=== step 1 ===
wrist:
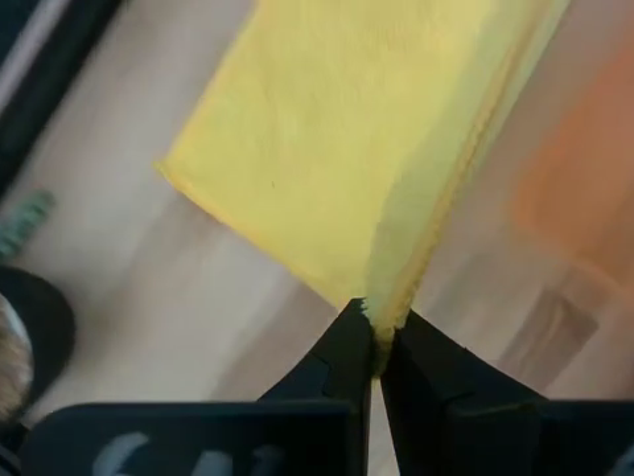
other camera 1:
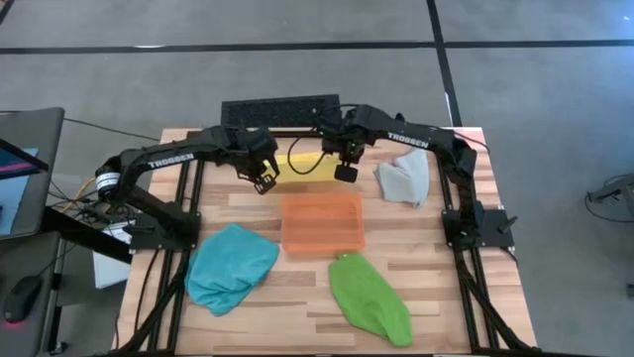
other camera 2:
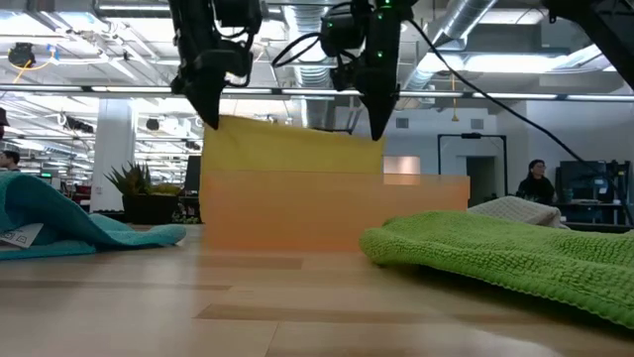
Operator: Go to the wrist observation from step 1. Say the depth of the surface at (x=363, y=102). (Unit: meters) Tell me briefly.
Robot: 0.25 m.
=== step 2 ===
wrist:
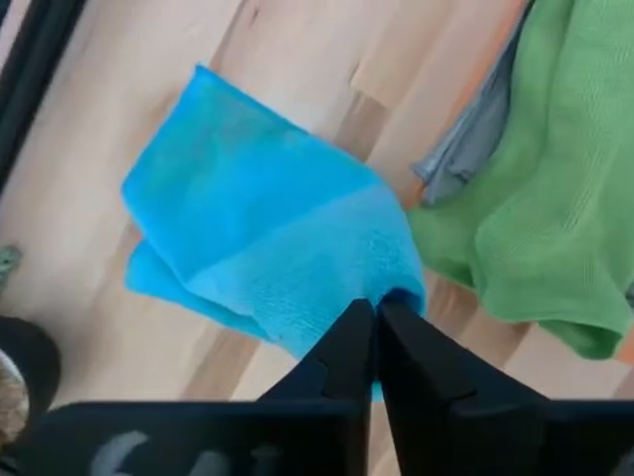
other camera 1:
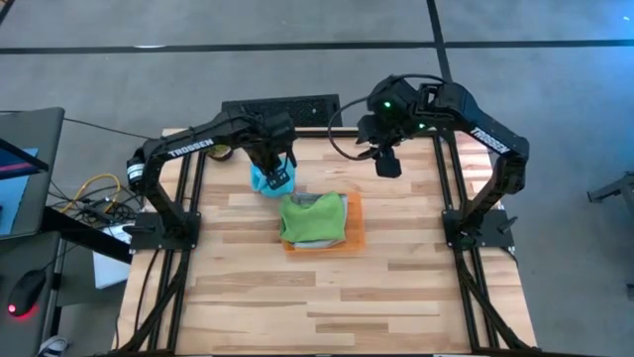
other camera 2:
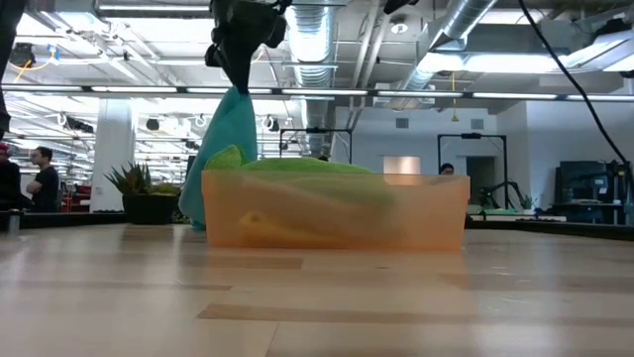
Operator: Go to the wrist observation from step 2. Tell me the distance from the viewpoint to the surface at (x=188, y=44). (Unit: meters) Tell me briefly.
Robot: Depth: 0.31 m.
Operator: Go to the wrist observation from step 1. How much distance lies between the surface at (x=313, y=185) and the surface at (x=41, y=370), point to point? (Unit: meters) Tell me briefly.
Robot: Somewhere around 0.19 m.
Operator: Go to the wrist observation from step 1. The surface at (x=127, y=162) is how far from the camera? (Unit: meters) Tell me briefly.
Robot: I'd estimate 0.28 m.
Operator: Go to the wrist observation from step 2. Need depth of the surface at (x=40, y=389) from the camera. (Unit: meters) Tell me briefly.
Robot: I'd say 0.30 m.
